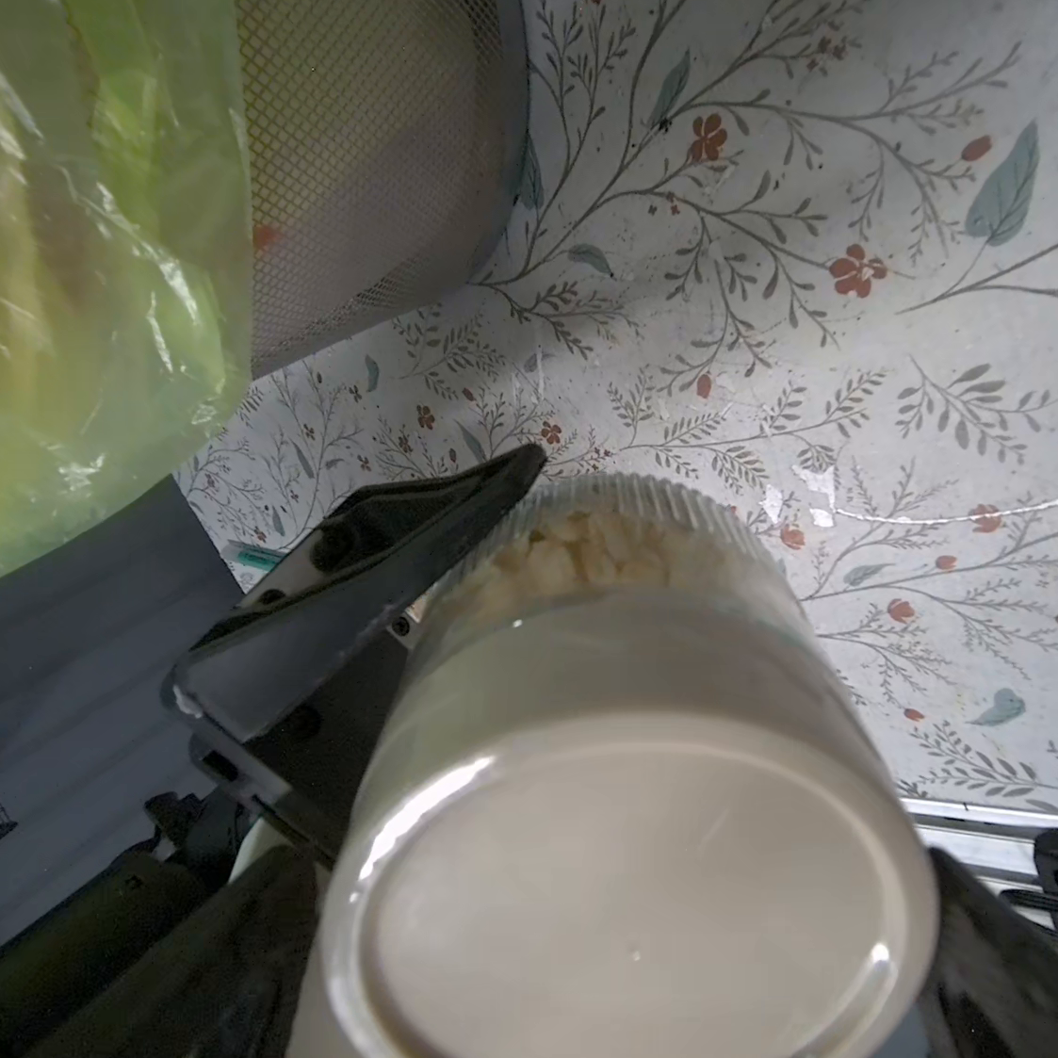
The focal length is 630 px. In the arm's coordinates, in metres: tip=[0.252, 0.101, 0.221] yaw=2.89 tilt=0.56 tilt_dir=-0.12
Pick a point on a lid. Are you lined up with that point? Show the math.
Lid: pixel (650, 917)
Where the gripper would land: (616, 886)
Gap right in the picture ~ 0.009 m
Gap up in the picture ~ 0.012 m (measured in the arm's xy plane; from this camera angle, the point appears below the landing spot)
Picture right, in the arm's axes = (cos(yaw), sin(yaw)) = (cos(2.89), sin(2.89)) = (-0.969, 0.249)
Picture up, in the arm's axes = (-sin(yaw), cos(yaw)) = (-0.249, -0.969)
Move = gap right * picture right + gap up * picture up = 0.009 * (-0.969, 0.249) + 0.012 * (-0.249, -0.969) = (-0.012, -0.009) m
Target = tip + move = (0.252, 0.101) + (-0.012, -0.009) = (0.240, 0.092) m
Distance to move = sqrt((-0.012)**2 + (-0.009)**2) = 0.015 m
Lined up (within 0.02 m)? 0.015 < 0.02, so yes
